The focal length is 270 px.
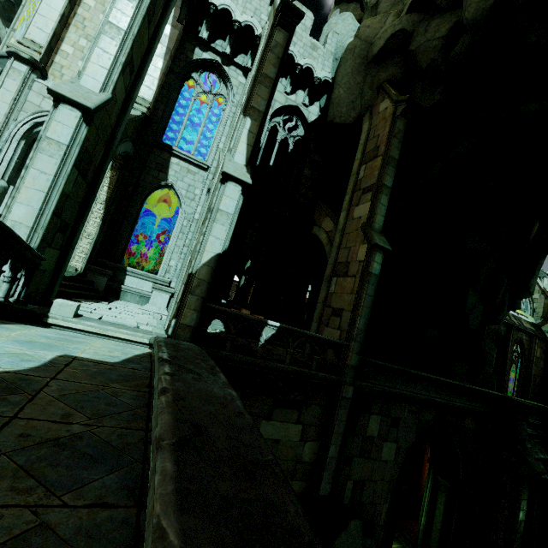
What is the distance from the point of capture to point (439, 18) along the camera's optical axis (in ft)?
38.3

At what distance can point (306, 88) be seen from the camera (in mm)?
15859

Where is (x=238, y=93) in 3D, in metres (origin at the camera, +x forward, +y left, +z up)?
(14.55, 1.89, 9.57)

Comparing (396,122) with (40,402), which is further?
(396,122)

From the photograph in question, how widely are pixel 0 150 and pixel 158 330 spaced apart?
9468 mm

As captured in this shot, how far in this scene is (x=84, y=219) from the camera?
28.2 ft

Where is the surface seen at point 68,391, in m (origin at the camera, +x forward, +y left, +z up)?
(2.51, 1.89, -1.08)

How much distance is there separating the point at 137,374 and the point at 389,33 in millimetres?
16911

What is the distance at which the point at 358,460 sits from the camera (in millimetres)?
9852

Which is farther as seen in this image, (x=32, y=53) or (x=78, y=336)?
(x=32, y=53)

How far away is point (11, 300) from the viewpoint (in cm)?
607

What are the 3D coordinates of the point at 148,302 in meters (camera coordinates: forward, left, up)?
(12.23, 5.60, -1.28)

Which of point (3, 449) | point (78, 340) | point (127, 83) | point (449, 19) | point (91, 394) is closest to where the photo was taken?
point (3, 449)

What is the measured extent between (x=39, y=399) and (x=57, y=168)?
20.7 ft

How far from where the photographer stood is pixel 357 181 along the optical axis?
12.5 meters

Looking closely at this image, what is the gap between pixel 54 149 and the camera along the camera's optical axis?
6.42 metres

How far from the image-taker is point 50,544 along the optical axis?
1240 millimetres

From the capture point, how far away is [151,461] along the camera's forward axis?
1666mm

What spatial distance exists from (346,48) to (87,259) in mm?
16388

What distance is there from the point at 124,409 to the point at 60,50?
16.1 meters

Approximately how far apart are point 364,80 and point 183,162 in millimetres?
9860

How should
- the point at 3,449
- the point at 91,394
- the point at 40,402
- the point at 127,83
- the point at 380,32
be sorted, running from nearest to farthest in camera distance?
1. the point at 3,449
2. the point at 40,402
3. the point at 91,394
4. the point at 127,83
5. the point at 380,32

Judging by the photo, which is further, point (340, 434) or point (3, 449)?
point (340, 434)
